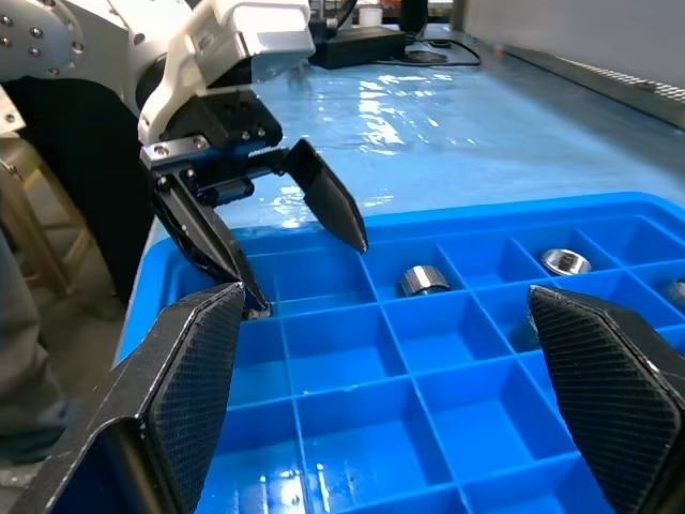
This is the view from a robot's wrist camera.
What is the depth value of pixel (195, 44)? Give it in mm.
181
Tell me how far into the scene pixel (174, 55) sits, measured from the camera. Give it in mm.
189
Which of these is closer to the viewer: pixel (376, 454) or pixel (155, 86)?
pixel (376, 454)
